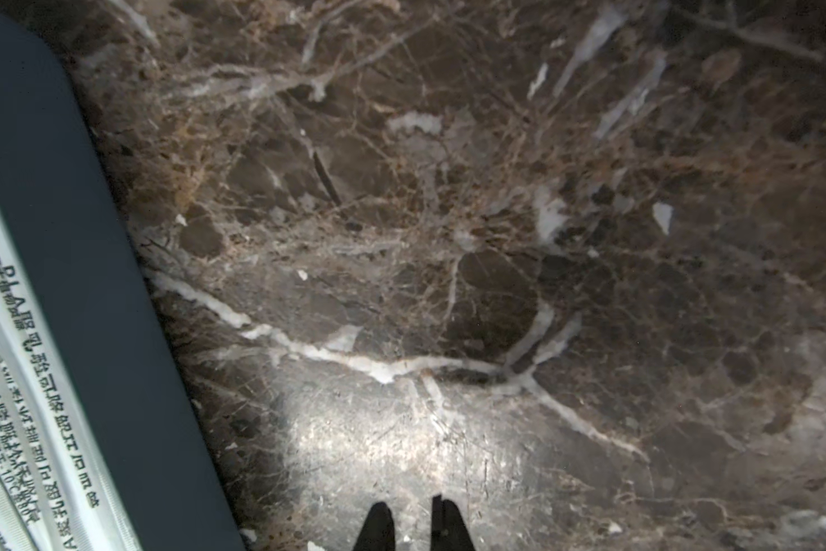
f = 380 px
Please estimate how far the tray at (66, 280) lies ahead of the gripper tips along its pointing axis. Approximately 3.4 cm.
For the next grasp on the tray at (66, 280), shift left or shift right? Left, no doubt.
